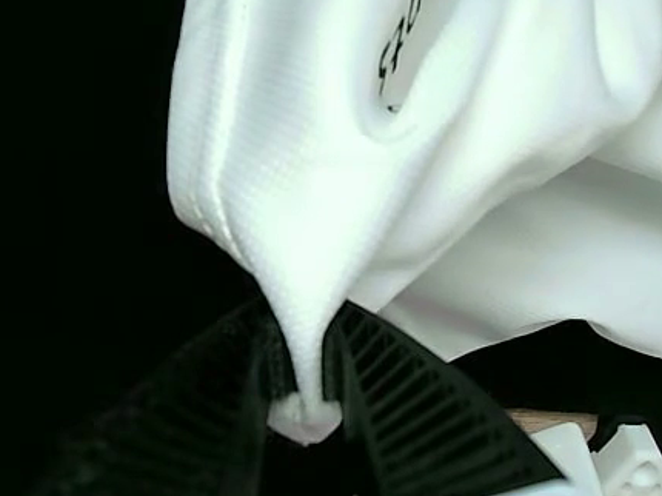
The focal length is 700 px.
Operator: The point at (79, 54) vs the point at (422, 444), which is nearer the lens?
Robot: point at (422, 444)
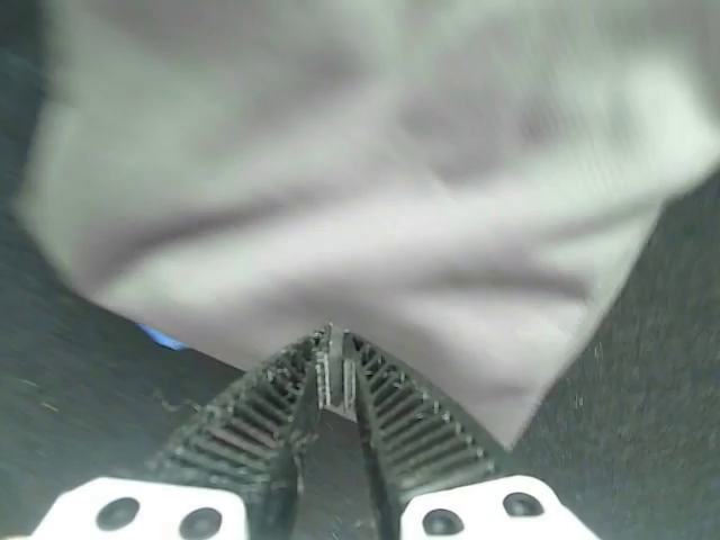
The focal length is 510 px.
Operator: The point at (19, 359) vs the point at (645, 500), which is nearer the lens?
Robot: point at (19, 359)
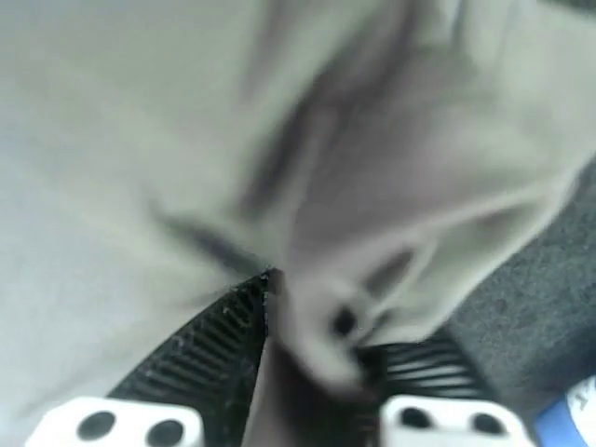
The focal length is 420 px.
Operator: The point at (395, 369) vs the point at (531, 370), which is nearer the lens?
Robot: point at (395, 369)
